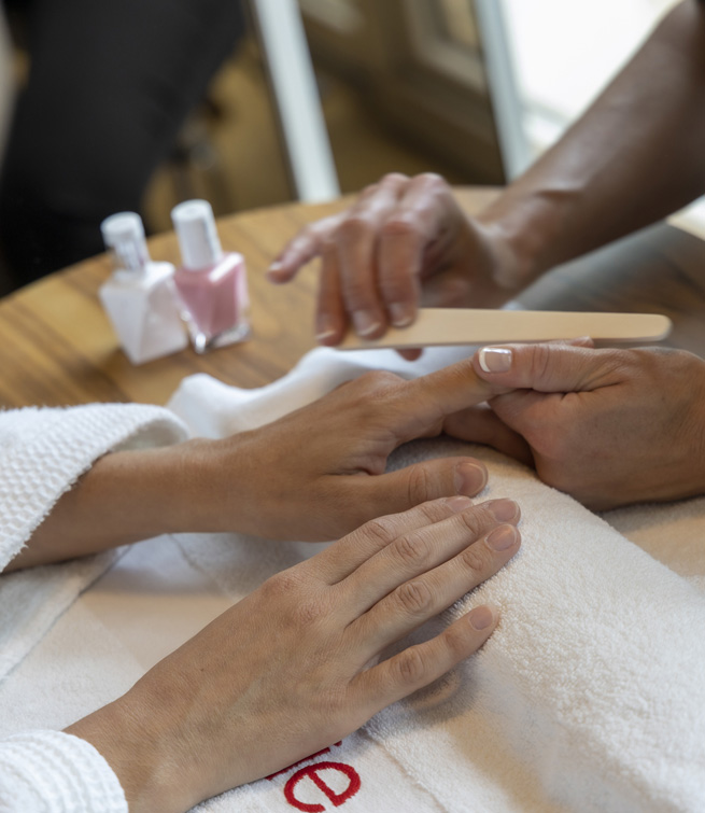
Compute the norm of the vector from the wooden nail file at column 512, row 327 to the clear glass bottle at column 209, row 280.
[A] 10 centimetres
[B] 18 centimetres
[B] 18 centimetres
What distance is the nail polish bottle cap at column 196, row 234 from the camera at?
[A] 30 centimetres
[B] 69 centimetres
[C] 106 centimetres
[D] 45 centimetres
[B] 69 centimetres
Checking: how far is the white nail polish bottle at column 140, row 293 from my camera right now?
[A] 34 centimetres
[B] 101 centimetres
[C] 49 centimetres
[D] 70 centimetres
[D] 70 centimetres
